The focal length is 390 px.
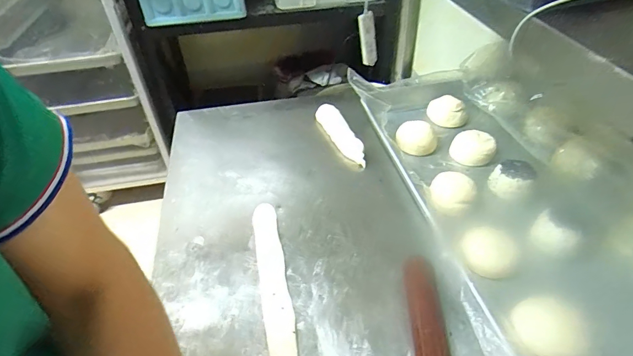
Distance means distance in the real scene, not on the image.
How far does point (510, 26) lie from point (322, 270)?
416mm

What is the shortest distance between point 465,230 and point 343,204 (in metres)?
0.199

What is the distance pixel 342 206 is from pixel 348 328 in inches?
8.62

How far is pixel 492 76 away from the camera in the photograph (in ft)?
2.569

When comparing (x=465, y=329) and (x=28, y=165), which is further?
(x=465, y=329)

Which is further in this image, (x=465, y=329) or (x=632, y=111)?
(x=632, y=111)

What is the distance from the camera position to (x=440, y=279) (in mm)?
507

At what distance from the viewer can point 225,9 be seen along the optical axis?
4.576 feet

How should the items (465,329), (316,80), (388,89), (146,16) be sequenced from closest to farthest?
(465,329), (388,89), (146,16), (316,80)

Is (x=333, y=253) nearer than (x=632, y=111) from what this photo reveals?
Yes

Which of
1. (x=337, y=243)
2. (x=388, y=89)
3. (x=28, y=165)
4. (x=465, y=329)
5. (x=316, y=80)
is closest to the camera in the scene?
(x=28, y=165)

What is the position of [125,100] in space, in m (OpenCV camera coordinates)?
(-0.733, -0.297, 1.477)

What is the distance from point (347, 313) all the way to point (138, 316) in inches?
11.00

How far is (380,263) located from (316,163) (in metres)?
0.255

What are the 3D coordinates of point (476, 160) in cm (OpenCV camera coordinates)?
(27.6, -3.1, 66.7)

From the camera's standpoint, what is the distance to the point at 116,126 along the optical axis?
1.543 metres

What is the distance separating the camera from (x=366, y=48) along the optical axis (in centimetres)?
145.8

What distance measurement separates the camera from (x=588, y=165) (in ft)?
2.012

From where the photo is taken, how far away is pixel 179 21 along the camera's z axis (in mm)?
1411

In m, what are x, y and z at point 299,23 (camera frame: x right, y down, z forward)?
(-0.069, -0.618, 1.538)

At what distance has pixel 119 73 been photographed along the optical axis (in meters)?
1.409

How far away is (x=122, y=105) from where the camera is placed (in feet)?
4.897

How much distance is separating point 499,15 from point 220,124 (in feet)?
1.882
